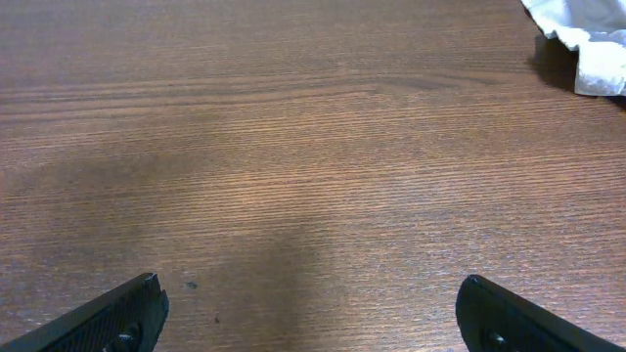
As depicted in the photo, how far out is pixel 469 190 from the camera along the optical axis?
8.03 inches

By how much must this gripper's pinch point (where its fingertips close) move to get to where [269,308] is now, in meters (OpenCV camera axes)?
(-0.022, 0.037, 0.076)

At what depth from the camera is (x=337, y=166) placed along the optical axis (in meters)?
0.214

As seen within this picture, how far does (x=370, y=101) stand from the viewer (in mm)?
242

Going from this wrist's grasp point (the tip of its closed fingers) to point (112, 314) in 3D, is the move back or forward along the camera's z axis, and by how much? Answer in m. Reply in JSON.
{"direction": "back", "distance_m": 0.023}

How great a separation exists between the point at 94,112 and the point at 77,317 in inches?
8.77

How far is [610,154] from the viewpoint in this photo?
0.217 m

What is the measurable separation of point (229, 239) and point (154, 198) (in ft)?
0.193

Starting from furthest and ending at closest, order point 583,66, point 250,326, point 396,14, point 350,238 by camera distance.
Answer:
point 396,14 > point 583,66 > point 350,238 > point 250,326

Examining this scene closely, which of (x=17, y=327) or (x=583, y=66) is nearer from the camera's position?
(x=17, y=327)

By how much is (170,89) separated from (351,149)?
0.494 ft

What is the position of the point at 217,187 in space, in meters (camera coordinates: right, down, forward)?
(-0.060, 0.008, 0.207)

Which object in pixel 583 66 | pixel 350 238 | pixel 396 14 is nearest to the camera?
pixel 350 238

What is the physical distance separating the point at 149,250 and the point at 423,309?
6.25 inches

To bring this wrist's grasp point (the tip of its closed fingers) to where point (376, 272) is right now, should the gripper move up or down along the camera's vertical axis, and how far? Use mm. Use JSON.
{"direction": "down", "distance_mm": 20}

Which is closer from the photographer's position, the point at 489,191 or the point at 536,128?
the point at 489,191

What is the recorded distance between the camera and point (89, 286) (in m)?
0.176

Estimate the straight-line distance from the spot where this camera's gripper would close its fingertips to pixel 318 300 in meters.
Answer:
0.084

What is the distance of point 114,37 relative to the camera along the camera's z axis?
11.14 inches

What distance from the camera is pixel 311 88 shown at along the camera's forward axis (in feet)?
0.818

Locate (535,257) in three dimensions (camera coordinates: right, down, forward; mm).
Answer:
(131, 48, 182)

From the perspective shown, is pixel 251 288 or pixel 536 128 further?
pixel 536 128

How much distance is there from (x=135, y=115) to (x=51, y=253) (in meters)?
0.107

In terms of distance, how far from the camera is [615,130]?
227 mm

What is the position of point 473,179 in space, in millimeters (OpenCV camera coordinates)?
(108, 3, 208)

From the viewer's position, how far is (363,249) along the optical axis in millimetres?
186

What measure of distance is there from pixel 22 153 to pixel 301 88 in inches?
8.06
